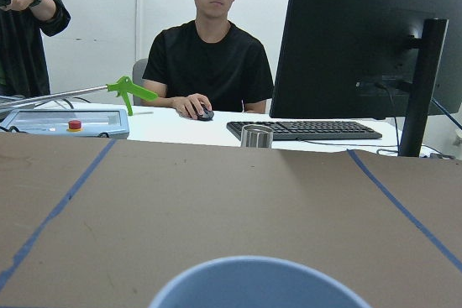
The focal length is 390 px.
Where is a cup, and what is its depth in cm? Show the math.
Location: (257, 136)
Opposite edges: (241, 135), (272, 135)
Size in the image = 272 - 241 = 31 px
Physical size ≈ 5.6 cm
Depth = focal length · physical size / size in the image = 390 · 5.6 / 31 = 70.5 cm
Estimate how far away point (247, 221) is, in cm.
41.9
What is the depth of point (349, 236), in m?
0.41
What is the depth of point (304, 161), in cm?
61.7
